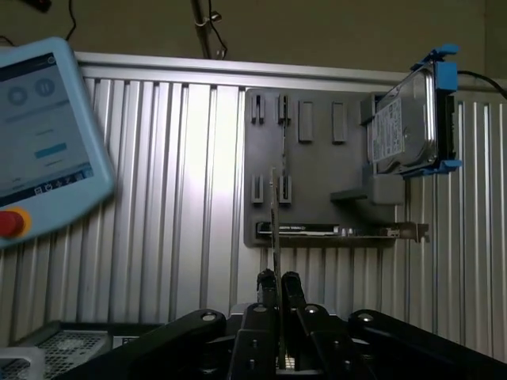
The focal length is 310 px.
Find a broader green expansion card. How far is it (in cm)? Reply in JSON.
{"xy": [332, 230], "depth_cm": 34.3}
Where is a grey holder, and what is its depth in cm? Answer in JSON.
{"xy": [318, 158], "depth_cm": 41.9}
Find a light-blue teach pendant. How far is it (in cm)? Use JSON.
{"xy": [43, 134], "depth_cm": 37.7}
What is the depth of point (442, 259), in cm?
42.9
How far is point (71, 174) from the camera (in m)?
0.377
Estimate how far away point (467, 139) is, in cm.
44.8
